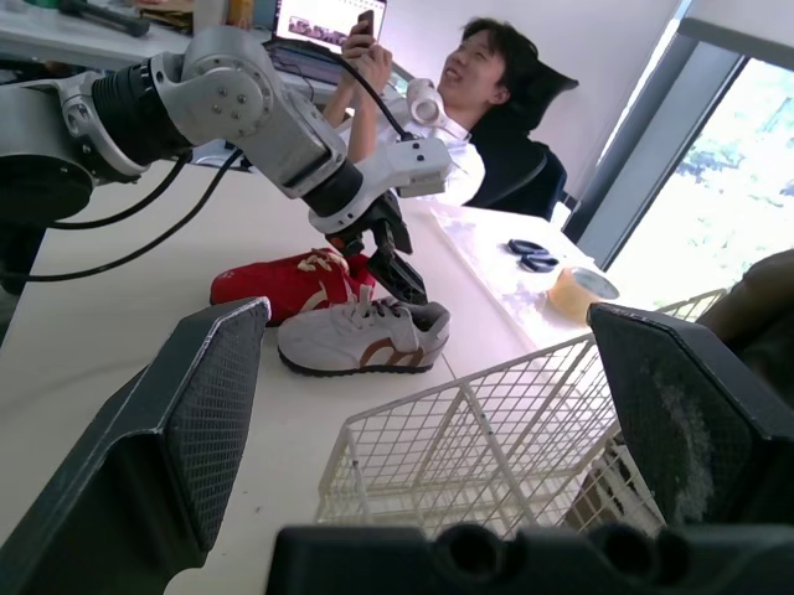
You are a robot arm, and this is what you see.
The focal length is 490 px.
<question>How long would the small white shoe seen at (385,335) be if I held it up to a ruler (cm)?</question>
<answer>14.4 centimetres</answer>
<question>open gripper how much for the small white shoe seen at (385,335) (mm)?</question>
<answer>64 millimetres</answer>
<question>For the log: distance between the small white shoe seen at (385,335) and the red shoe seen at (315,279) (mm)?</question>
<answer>82 millimetres</answer>
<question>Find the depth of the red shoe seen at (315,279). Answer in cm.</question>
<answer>42.5 centimetres</answer>
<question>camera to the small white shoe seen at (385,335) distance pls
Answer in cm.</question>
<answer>39.9 centimetres</answer>
